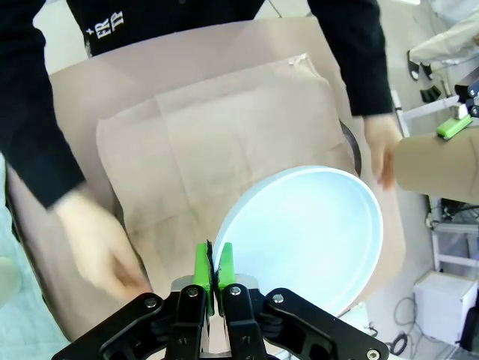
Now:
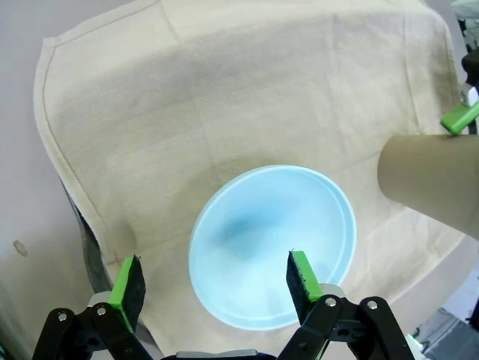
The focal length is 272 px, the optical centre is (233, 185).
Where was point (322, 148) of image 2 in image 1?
[237, 166]
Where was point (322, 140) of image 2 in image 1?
[237, 162]
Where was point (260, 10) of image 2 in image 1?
[203, 98]
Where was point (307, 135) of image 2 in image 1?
[229, 159]
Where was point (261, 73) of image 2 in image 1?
[203, 129]
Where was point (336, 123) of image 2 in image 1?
[245, 153]
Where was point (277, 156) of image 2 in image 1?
[212, 170]
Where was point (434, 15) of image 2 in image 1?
[319, 78]
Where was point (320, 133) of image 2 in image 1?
[236, 158]
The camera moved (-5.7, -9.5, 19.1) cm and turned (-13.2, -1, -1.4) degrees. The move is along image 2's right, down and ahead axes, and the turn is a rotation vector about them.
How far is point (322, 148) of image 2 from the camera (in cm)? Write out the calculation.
Match in image 1: (237, 166)
Lens distortion: small
Without the rotation = (237, 166) rotated by (13.2, 1, 1.4) degrees = (243, 101)
Shift in x = 243 − 322 = -79 px
Pixels from centre = 243 − 233 = 10 px
Depth = (focal length × move right − pixels from centre × move ahead) ÷ shift = (272 × (-5.7) − 10 × 19.1) ÷ (-79) = (-1550.4 − 191) ÷ (-79) = -1741.4 ÷ (-79) = 22.0 cm
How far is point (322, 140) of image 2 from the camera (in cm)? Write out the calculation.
Match in image 1: (237, 162)
Lens distortion: small
Without the rotation = (237, 162) rotated by (13.2, 1, 1.4) degrees = (243, 97)
Shift in x = 243 − 322 = -79 px
Pixels from centre = 243 − 233 = 10 px
Depth = (focal length × move right − pixels from centre × move ahead) ÷ shift = (272 × (-5.7) − 10 × 19.1) ÷ (-79) = (-1550.4 − 191) ÷ (-79) = -1741.4 ÷ (-79) = 22.0 cm
